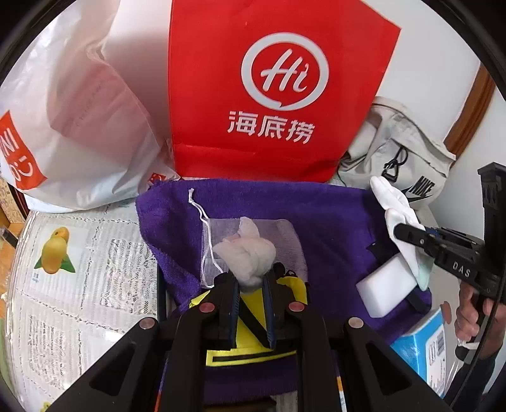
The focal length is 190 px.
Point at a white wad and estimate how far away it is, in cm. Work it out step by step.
Position in the image: (245, 254)
Edges: (229, 270), (265, 238)
Span in the image = sqrt((265 - 229)**2 + (270 - 238)**2) = 48 px
Actual span ~ 3.1 cm
Depth = focal length * actual span / span in the image = 190 * 3.1 / 48 = 12.3 cm
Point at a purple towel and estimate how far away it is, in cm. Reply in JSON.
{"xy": [332, 219], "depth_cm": 25.1}
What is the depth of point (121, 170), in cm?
17.3
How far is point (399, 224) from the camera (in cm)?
16.9
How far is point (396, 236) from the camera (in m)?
0.172
